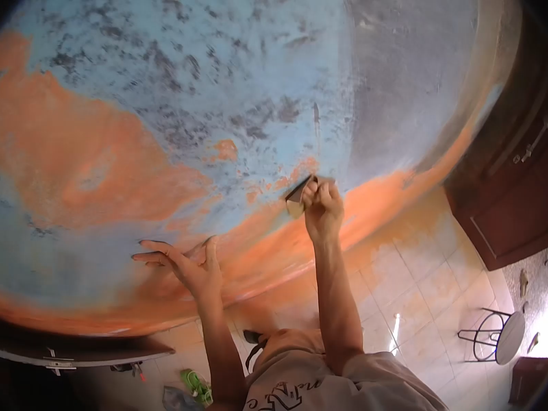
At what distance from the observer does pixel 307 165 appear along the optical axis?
308mm

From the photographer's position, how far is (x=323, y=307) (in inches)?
13.57

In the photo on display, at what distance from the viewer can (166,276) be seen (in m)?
0.414

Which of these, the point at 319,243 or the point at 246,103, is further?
the point at 319,243

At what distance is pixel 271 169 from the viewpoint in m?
0.282

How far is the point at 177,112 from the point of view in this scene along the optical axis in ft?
0.506

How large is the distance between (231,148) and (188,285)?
22.5 cm

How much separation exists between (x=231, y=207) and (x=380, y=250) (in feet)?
3.841

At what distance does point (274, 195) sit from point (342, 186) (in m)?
0.167

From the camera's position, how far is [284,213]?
0.412 m

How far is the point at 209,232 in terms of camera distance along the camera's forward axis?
34.4 cm

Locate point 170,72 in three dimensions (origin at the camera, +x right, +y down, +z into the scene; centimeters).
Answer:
(-7.8, -10.1, 12.2)

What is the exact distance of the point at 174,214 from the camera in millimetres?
265

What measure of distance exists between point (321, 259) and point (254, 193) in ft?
0.579

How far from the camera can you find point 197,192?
0.827ft

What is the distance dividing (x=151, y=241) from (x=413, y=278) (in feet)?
4.630

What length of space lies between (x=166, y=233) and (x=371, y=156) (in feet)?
1.281

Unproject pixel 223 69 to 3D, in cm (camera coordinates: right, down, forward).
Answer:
(-4.0, -11.0, 14.1)

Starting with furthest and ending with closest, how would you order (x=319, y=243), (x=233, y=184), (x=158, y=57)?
(x=319, y=243), (x=233, y=184), (x=158, y=57)

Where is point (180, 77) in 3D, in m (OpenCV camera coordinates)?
(-0.073, -0.100, 0.130)

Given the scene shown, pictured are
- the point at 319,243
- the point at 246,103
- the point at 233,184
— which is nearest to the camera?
the point at 246,103
